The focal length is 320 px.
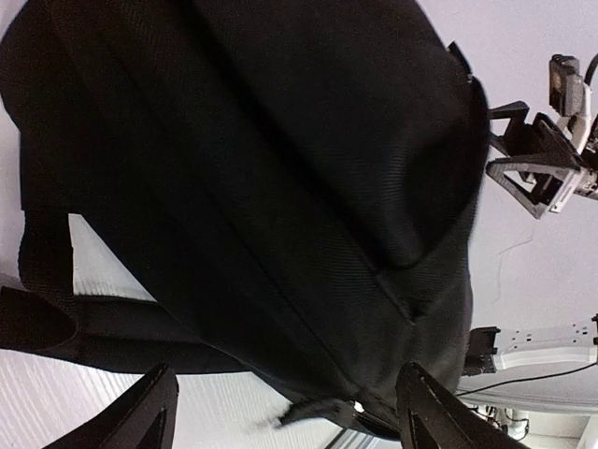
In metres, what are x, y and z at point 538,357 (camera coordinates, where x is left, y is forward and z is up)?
(-0.425, 0.395, -0.239)

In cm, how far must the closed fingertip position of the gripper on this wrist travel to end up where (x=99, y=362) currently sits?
12.3

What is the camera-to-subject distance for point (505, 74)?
1.708 feet

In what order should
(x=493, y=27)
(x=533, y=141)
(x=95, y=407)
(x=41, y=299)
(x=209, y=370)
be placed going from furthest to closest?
(x=493, y=27) > (x=533, y=141) > (x=209, y=370) > (x=95, y=407) > (x=41, y=299)

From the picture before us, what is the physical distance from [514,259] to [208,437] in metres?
0.687

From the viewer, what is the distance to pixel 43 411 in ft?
0.390

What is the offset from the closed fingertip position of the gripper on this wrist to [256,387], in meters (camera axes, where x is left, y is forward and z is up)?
(0.030, 0.151, -0.092)

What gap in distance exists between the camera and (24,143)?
0.380 feet

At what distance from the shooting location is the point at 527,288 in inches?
22.65

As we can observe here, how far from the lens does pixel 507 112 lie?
27.9 cm

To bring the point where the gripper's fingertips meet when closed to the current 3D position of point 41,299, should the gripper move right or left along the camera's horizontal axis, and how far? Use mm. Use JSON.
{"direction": "left", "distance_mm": 127}

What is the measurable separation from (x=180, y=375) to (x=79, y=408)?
75 mm

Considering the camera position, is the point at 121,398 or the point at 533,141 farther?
the point at 533,141

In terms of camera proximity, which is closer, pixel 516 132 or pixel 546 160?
pixel 546 160

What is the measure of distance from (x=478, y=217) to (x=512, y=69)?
1.104ft

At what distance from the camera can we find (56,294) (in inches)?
5.08

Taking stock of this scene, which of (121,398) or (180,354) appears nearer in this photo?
(121,398)

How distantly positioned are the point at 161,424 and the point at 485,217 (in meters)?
0.718

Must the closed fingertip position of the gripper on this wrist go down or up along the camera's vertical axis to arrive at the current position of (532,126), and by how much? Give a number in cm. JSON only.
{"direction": "up", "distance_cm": 15.6}

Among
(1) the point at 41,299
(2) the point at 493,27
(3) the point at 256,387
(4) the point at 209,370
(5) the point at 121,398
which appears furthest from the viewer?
(2) the point at 493,27

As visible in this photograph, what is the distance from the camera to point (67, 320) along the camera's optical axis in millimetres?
131

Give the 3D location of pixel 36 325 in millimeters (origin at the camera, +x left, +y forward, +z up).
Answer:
(128, 118, -53)

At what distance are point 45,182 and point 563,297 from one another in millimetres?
857

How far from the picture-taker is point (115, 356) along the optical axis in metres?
0.152

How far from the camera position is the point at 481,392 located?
2.185 ft

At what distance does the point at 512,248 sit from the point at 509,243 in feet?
0.042

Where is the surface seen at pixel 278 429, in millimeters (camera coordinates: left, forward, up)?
(12, 264, -205)
